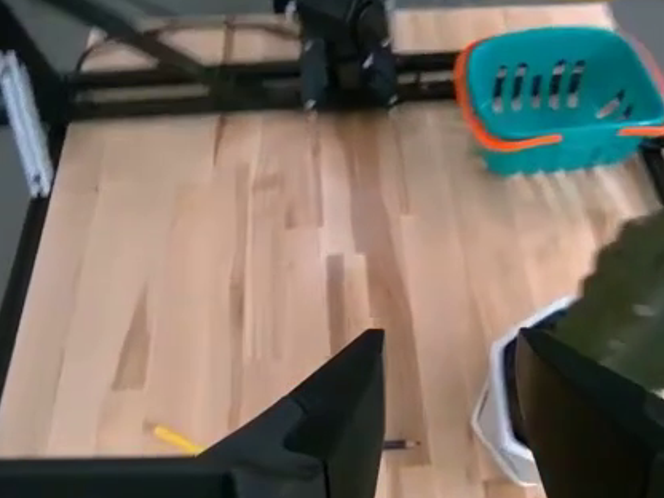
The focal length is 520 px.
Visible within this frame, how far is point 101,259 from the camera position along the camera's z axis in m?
0.612

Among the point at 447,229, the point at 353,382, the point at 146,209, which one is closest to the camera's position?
the point at 353,382

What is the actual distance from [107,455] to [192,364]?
106 millimetres

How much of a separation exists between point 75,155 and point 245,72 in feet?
0.764

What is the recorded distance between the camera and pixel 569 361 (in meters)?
0.083

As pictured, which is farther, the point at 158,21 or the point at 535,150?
the point at 158,21

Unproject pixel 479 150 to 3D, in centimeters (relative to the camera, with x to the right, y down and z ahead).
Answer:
(19.1, -12.6, 65.0)

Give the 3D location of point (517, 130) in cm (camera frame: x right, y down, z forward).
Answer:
(24.6, -15.7, 66.0)

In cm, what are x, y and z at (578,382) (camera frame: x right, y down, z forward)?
(3.8, 2.0, 7.4)

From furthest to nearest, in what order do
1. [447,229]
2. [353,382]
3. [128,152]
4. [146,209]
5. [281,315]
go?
[128,152] > [146,209] > [447,229] > [281,315] > [353,382]

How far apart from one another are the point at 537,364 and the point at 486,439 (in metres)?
0.435

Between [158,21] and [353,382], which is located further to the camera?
[158,21]

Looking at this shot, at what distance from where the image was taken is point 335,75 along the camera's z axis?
68.0 cm

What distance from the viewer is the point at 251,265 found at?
59.3 centimetres

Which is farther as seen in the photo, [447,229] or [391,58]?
[391,58]

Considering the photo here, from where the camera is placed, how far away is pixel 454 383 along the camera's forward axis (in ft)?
1.661

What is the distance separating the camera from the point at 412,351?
526 millimetres

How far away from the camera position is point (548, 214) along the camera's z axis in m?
0.595

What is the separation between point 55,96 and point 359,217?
1.317 feet

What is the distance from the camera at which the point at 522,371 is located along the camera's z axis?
0.316 ft

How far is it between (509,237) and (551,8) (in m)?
0.432

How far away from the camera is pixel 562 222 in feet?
1.927

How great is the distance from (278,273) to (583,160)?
38.8 cm
